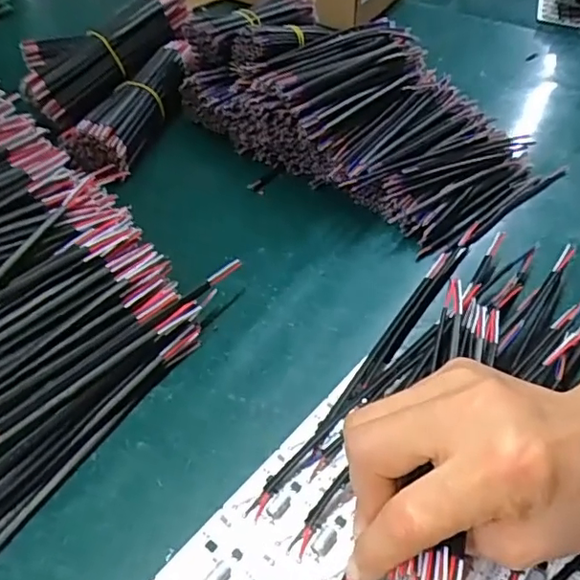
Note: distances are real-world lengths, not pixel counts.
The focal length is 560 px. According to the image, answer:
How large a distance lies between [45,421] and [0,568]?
0.063 m

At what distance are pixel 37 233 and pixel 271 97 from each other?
0.185 metres

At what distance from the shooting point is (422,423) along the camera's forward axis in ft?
0.677

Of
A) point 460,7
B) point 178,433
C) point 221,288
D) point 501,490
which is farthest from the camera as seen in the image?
point 460,7

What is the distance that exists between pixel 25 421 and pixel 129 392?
0.052 m

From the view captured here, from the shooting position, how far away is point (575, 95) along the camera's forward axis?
556mm

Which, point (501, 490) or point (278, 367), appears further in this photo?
point (278, 367)

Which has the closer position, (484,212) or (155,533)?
(155,533)

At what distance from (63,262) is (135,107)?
21.5 cm

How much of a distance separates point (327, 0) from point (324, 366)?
0.504m

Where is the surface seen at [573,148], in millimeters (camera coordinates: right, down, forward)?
(247, -123, 492)

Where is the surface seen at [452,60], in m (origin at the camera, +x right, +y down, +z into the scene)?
(0.168, -0.237, 0.583)

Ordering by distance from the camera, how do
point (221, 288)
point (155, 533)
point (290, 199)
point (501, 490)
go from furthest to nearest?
point (290, 199)
point (221, 288)
point (155, 533)
point (501, 490)

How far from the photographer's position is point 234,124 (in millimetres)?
448

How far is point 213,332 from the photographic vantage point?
0.334 metres

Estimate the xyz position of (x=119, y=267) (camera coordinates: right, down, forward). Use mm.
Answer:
(-94, -12, 312)

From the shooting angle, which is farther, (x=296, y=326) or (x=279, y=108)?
(x=279, y=108)

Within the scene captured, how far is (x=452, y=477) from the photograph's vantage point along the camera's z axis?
19.1 centimetres

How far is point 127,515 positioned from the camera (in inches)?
10.11

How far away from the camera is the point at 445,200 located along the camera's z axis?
0.408 meters

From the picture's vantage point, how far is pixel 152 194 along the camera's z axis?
0.421m

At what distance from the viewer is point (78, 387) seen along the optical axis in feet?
0.921

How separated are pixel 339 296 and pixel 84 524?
7.59 inches
